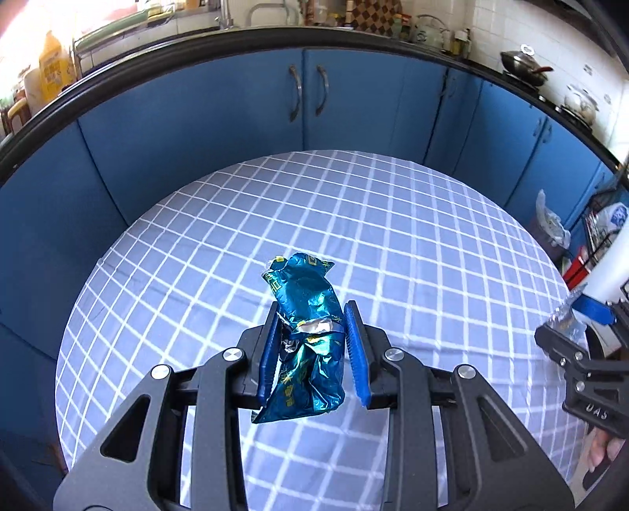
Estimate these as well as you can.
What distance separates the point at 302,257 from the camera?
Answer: 0.112 m
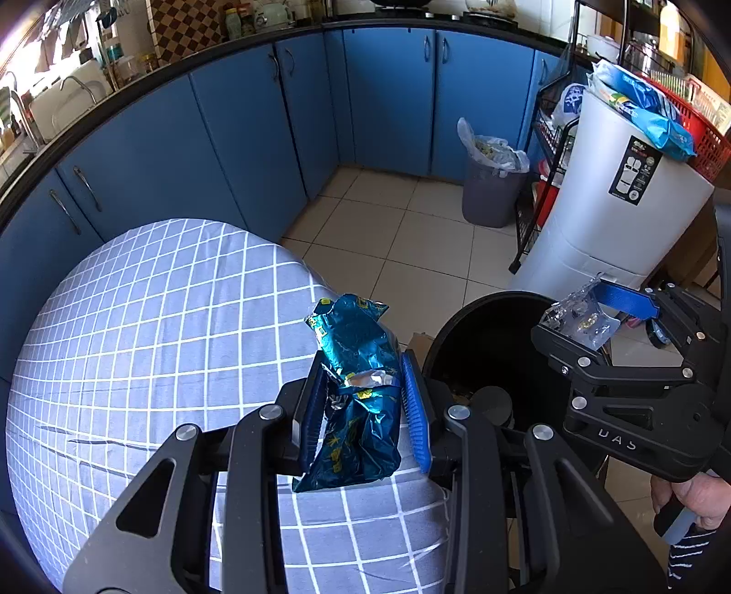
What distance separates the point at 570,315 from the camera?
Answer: 0.148 m
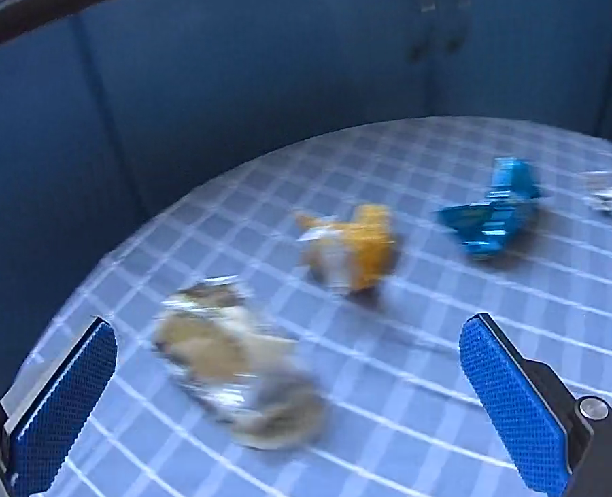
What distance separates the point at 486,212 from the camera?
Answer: 0.225 m
